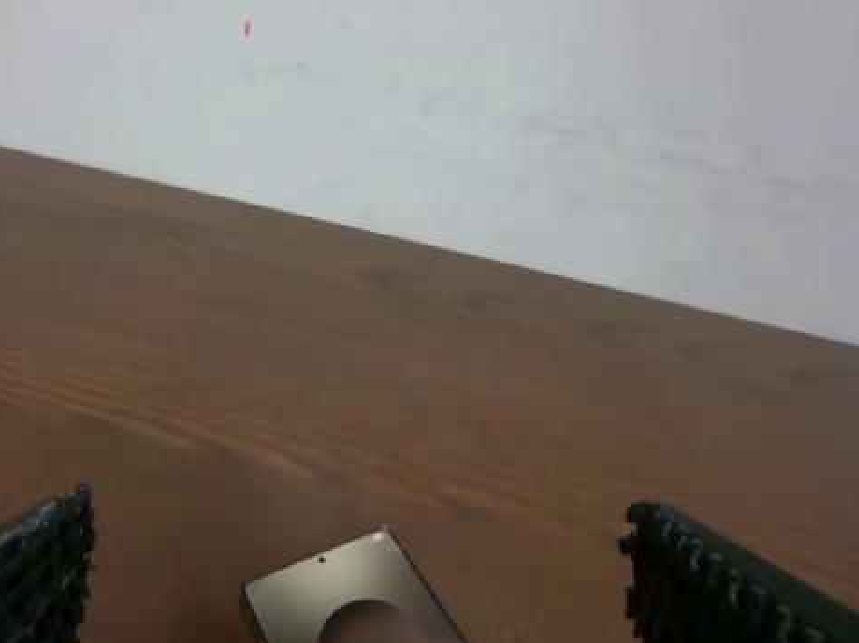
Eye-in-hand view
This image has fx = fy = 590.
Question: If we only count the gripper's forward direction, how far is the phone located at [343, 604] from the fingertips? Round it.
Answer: about 10 centimeters

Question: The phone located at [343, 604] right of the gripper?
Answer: no

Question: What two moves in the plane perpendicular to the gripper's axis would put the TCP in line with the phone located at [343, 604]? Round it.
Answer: 1 centimeter left, then 14 centimeters down

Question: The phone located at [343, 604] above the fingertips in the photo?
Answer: no

